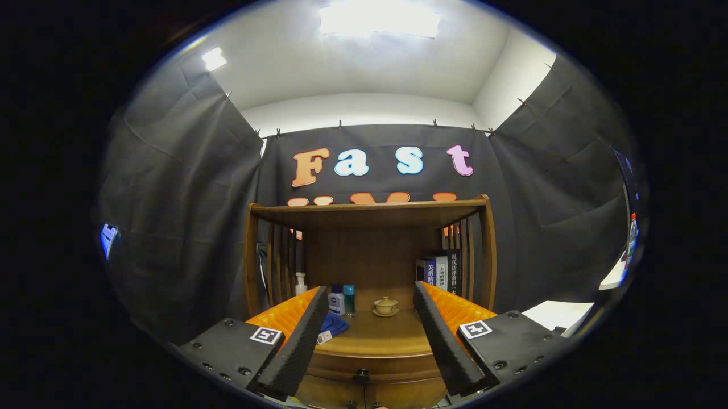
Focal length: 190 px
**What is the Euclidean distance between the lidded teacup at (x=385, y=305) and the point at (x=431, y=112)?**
Around 103 inches

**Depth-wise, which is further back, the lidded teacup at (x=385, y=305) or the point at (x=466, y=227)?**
The lidded teacup at (x=385, y=305)

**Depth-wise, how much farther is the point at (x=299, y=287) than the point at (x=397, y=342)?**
Around 9 inches

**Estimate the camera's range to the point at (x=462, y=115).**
Around 83 inches

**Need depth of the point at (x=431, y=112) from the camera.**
Around 83 inches

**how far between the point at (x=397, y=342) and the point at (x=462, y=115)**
Around 116 inches

